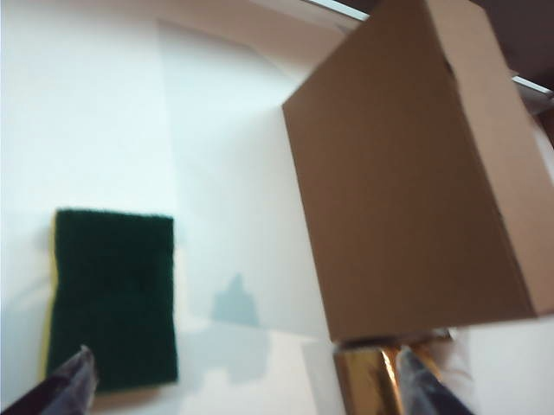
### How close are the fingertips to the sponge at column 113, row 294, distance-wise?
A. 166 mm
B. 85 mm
A

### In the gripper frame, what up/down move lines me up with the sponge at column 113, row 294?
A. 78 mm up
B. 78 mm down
B

